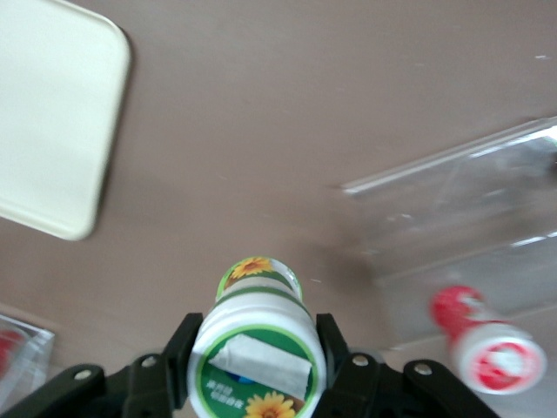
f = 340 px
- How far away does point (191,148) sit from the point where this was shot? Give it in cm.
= 39.3
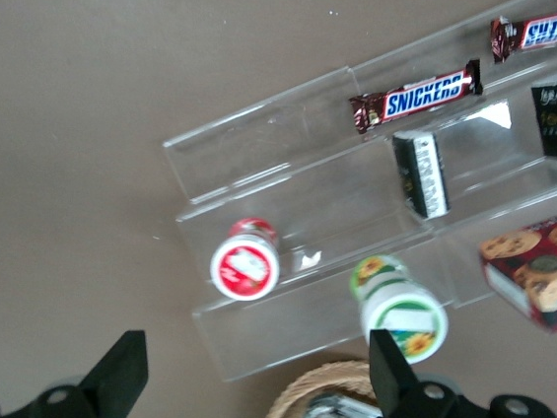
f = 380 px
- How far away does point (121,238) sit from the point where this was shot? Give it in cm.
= 49.4
